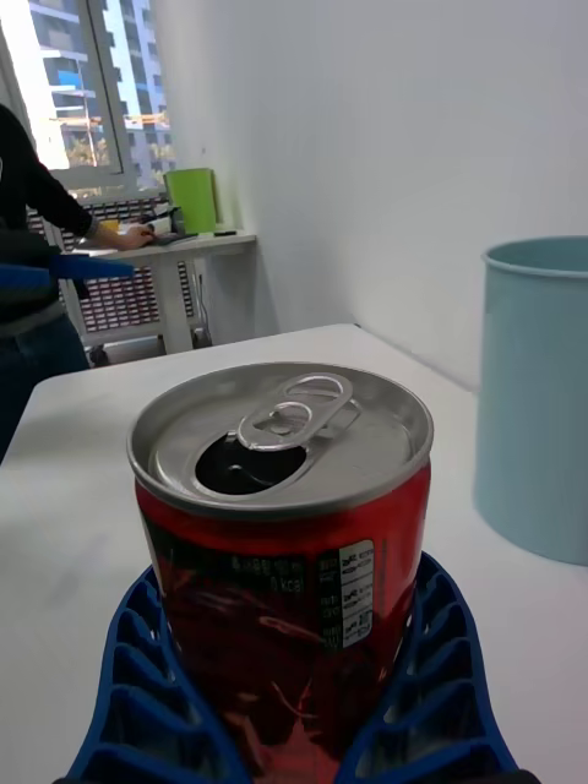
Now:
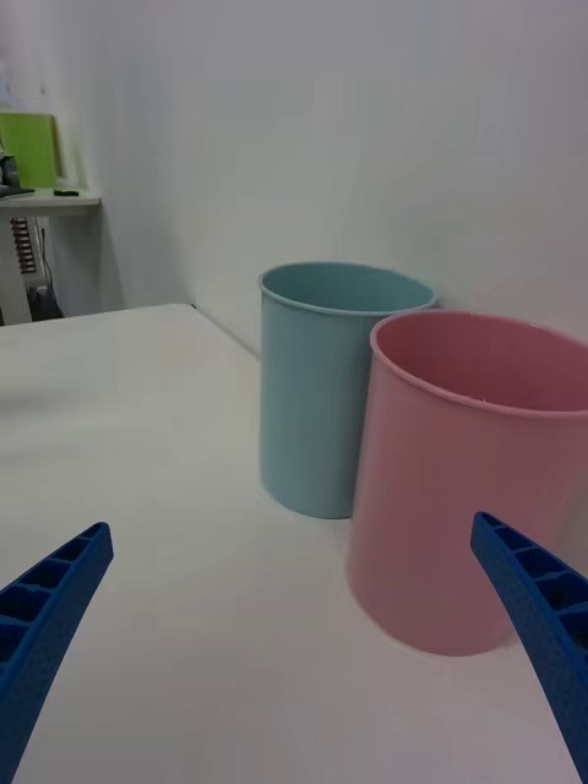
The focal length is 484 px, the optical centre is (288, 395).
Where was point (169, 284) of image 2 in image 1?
[329, 306]
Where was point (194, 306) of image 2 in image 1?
[357, 325]
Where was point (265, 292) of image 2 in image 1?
[495, 266]
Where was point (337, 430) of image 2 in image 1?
out of view
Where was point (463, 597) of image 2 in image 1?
out of view
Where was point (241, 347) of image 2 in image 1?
[418, 361]
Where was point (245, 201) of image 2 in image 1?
[422, 198]
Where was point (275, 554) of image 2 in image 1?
[514, 602]
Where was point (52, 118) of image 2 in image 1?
[211, 171]
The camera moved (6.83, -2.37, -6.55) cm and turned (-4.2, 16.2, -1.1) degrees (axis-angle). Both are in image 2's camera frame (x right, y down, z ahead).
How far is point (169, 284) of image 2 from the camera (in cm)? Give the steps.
Match in image 1: (329, 306)
Lens distortion: small
Without the rotation = (329, 306) rotated by (4.2, -16.2, 1.1) degrees = (192, 266)
Shift in x = 192 − 169 = 23 px
Pixels from centre = 192 − 288 = -96 px
Depth = (focal length × move right − pixels from centre × move ahead) / shift = (484 × 6.83 − (-96) × (-6.55)) / 23 = (3305.72 − 628.8) / 23 = 2676.92 / 23 = 116.4 cm
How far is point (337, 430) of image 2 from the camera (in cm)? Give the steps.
Match in image 1: out of view, so can't triangulate
Depth by eye ≈ 43.5 cm
